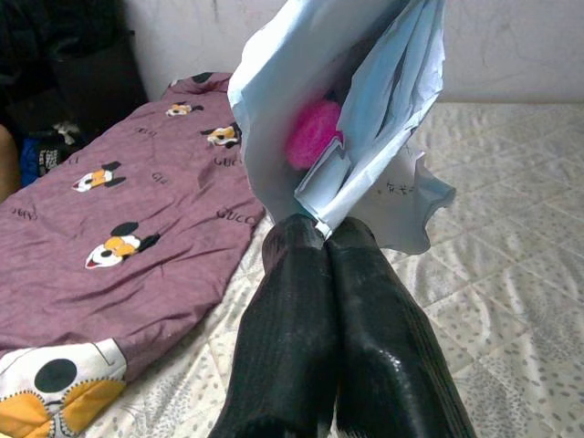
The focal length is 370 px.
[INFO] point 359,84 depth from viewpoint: 9.9cm
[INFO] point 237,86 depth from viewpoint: 8.3cm
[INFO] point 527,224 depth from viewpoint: 67.5cm
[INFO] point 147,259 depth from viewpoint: 68.4cm
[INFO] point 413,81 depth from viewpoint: 9.7cm
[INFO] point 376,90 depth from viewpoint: 9.9cm
